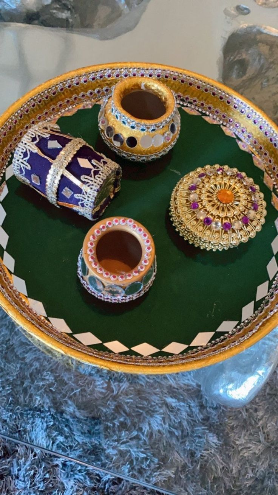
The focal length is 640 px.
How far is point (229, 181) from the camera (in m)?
0.568
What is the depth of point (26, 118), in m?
0.597
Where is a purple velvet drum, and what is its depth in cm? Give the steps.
Pixel: (66, 170)
Edges: (19, 142), (111, 198)
Size in the image = √((111 − 19)² + (198 − 142)²) = 108 px
Real size ≈ 9.0 cm
Depth = focal length × real size / size in the image = 640 × 9.0 / 108 = 53.3 cm
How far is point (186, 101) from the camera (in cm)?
63.3
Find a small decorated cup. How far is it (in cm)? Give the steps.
Pixel: (139, 119)
Edges: (138, 77), (141, 160)
Size in the image = √((141 − 138)² + (160 − 77)²) = 83 px
Real size ≈ 7.3 cm
Depth = focal length × real size / size in the image = 640 × 7.3 / 83 = 56.3 cm
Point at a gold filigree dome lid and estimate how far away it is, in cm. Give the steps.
Pixel: (217, 207)
Edges: (170, 204), (265, 210)
Size in the image = √((265 − 170)² + (210 − 204)²) = 95 px
Real size ≈ 8.3 cm
Depth = focal length × real size / size in the image = 640 × 8.3 / 95 = 55.9 cm
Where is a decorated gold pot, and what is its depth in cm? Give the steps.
Pixel: (117, 260)
Edges: (112, 302), (123, 217)
Size in the image = √((123 − 112)² + (302 − 217)²) = 86 px
Real size ≈ 7.1 cm
Depth = focal length × real size / size in the image = 640 × 7.1 / 86 = 52.8 cm
